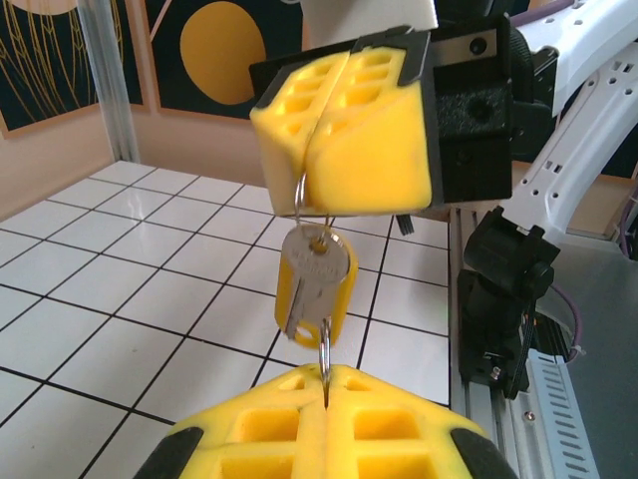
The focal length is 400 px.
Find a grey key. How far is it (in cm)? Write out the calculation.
Pixel: (315, 253)
Endpoints: (314, 225), (318, 327)
Size in the image = √((318 - 314)² + (327 - 225)²) = 102 px
Real size ≈ 2.6 cm
Depth = focal length × real size / size in the image = 400 × 2.6 / 102 = 10.2 cm
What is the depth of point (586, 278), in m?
0.599
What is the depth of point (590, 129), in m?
0.375
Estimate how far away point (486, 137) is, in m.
0.149
